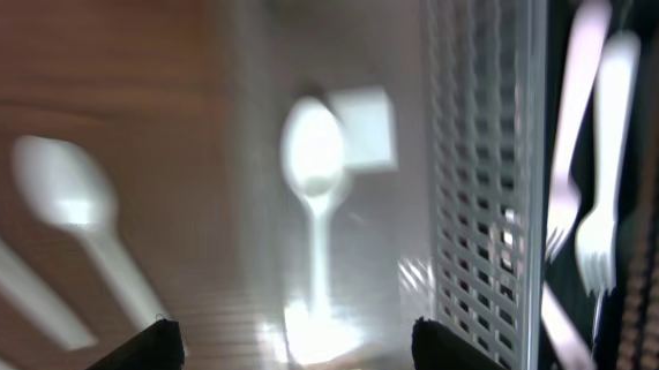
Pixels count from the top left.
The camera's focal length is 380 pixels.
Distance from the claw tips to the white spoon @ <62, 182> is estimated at 209 mm.
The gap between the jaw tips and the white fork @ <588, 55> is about 260 mm.
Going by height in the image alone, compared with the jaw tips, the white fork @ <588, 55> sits higher.
